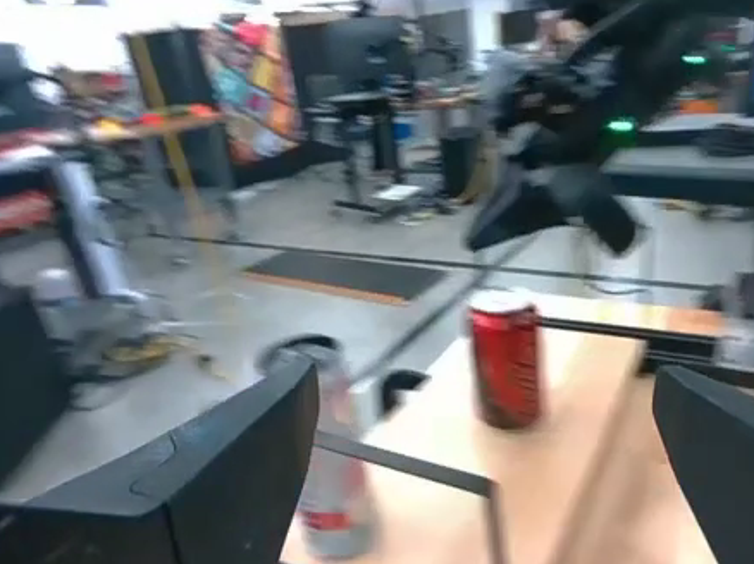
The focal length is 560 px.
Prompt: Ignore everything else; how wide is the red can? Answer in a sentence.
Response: The red can is roughly 5.7 centimeters across.

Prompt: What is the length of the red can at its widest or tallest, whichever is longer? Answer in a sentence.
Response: Taking its longest dimension, the red can measures about 12.6 centimeters.

